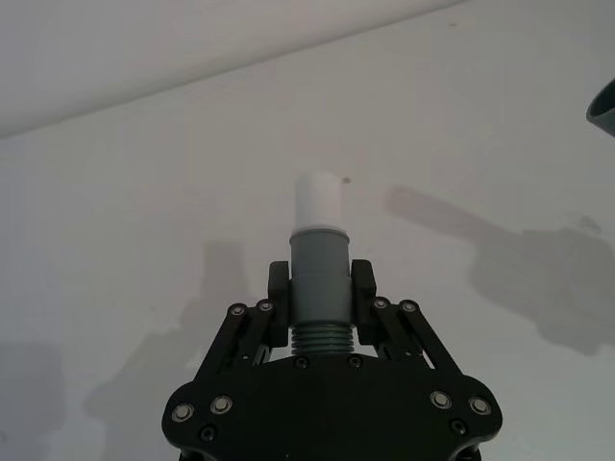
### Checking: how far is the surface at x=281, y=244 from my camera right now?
Approximately 22.2 cm

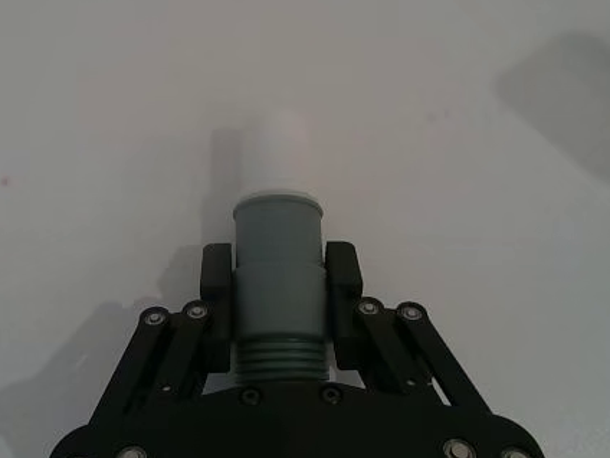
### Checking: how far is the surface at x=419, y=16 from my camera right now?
Approximately 18.3 cm

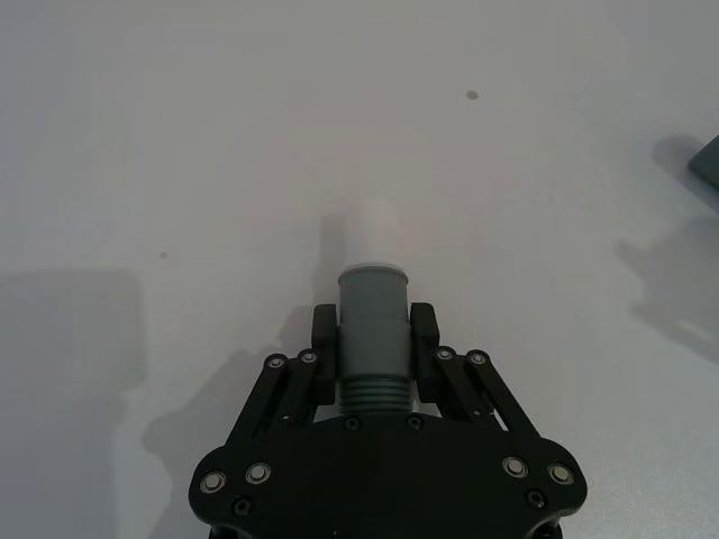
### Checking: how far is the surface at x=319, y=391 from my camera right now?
Approximately 13.4 cm

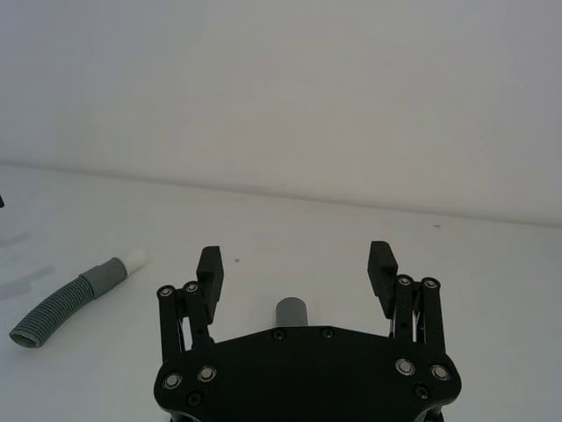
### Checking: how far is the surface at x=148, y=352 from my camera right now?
Approximately 27.9 cm

